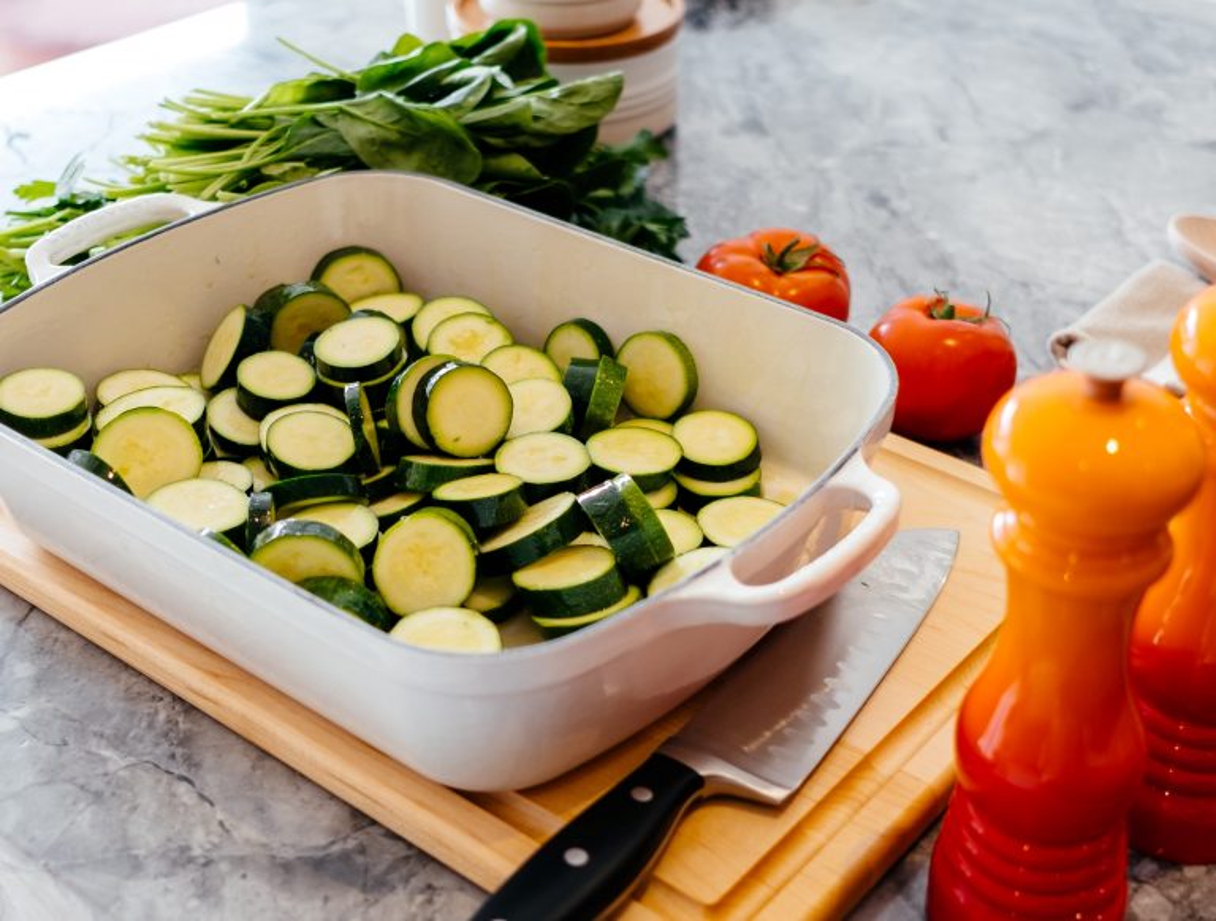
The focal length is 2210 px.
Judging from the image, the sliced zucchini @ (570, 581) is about forty-four millimetres long.
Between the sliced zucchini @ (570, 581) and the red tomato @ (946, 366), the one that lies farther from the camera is the red tomato.
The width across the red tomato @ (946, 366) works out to seventy-five millimetres.
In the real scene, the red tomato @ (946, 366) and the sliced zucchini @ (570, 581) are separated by two hundred eighty-four millimetres, point to point.
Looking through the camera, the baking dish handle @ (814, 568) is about eight hundred forty-one millimetres away.
